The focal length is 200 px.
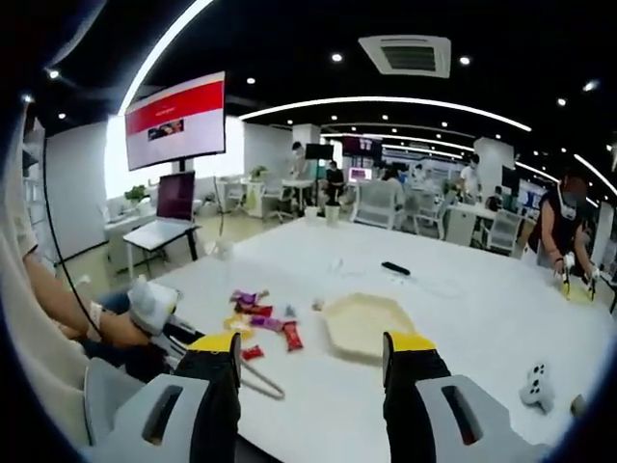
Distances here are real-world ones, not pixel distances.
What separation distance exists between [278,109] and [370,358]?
5.211 meters

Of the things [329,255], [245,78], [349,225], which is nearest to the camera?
[329,255]

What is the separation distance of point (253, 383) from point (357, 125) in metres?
6.723

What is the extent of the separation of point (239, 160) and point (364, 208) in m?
4.324

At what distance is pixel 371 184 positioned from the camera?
212.6 centimetres

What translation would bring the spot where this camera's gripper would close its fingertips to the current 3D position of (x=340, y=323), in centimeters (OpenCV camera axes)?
(5.5, 14.2, 31.7)

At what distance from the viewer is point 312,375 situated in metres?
0.314

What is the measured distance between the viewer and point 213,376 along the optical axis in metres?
0.062

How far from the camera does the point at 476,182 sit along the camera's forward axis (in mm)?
2806

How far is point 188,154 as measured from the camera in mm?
676

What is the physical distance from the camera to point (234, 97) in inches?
135.33

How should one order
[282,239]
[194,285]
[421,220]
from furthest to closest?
[421,220] > [282,239] > [194,285]

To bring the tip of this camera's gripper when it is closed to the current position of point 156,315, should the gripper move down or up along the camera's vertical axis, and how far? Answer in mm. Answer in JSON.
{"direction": "down", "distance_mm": 52}

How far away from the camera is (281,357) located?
0.353 metres

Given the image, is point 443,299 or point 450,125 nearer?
point 443,299

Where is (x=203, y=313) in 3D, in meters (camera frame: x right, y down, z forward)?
(-0.278, 0.192, 0.447)

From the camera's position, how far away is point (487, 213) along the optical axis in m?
2.167

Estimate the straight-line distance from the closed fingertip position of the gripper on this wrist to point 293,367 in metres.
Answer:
0.280

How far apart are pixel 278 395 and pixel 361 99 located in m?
4.419

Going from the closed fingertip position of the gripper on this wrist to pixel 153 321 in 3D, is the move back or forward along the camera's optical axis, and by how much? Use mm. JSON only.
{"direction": "forward", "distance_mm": 78}

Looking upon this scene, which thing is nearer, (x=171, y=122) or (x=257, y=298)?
(x=257, y=298)

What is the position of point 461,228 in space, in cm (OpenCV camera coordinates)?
(202.4, -14.8, 223.7)

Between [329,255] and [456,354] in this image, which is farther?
[329,255]

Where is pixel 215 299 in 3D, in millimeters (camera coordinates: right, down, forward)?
(-270, 169, 509)

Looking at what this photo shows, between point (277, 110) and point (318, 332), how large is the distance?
5.250m

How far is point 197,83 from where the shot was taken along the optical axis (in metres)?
0.532

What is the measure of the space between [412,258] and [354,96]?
3833 mm
